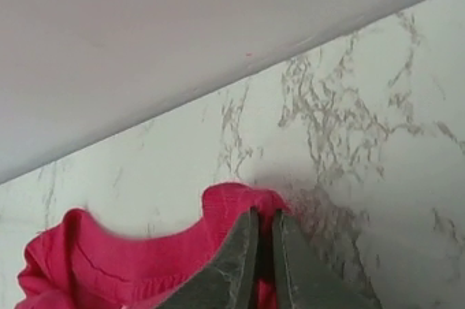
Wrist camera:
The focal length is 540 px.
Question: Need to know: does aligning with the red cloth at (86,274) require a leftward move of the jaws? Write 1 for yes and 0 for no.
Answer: 1

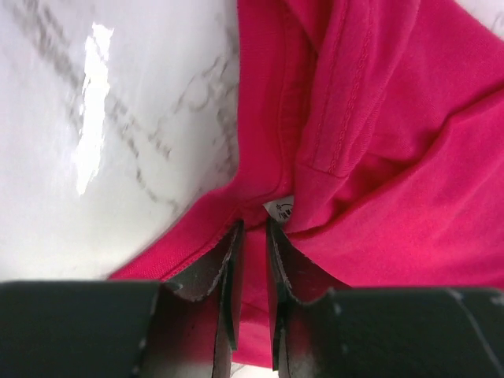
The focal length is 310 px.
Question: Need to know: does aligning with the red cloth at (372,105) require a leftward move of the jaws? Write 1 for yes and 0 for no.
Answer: 0

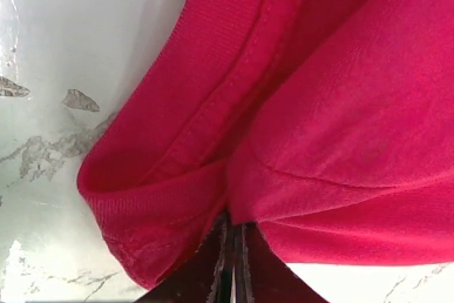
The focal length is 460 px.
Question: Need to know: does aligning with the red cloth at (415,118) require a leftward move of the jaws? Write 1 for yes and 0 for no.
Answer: 0

